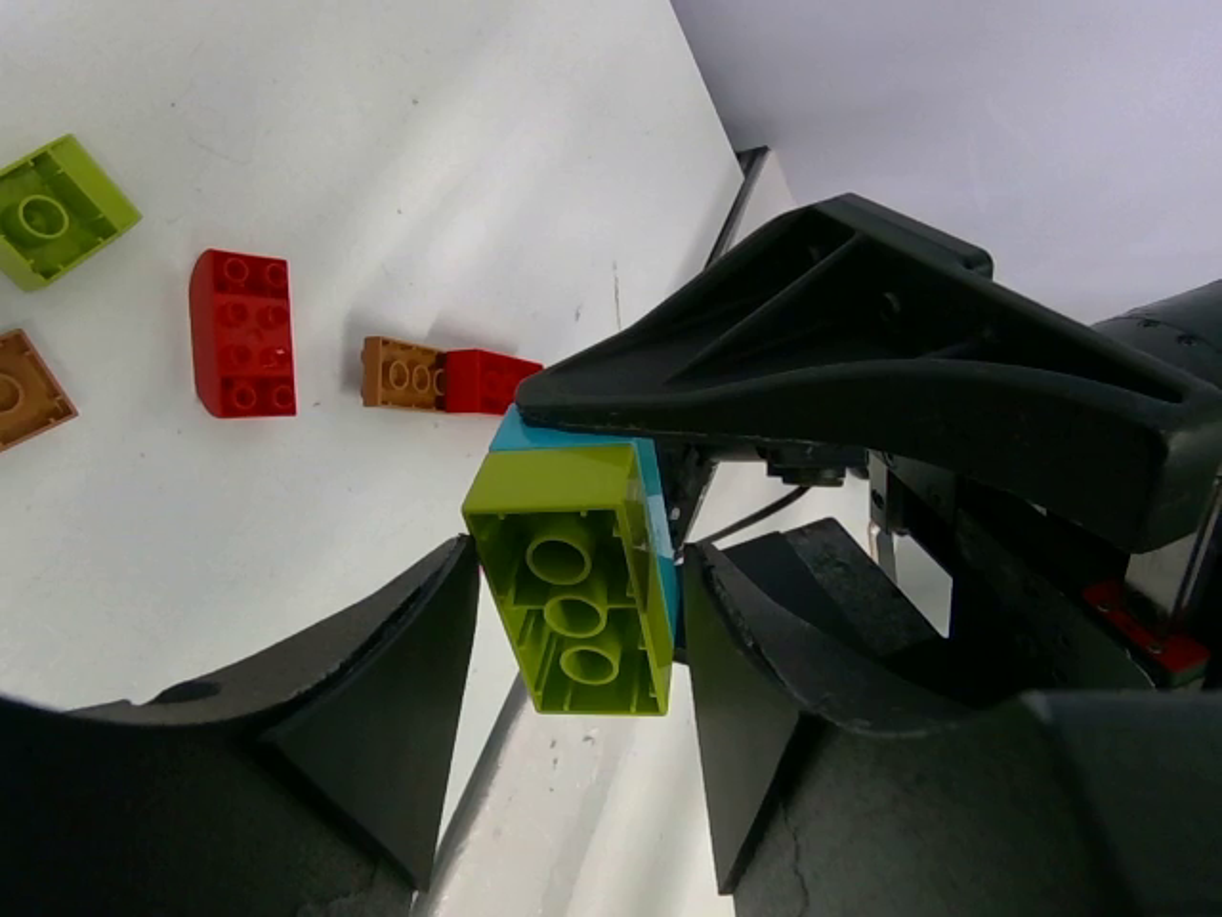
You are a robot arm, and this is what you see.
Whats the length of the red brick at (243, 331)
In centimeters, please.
Somewhere around 6.2cm.
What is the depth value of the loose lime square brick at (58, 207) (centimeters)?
23.6cm from the camera.
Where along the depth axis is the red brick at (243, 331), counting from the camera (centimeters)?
Roughly 28.7cm from the viewpoint.
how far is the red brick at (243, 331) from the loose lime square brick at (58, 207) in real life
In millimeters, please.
It comes to 69mm.
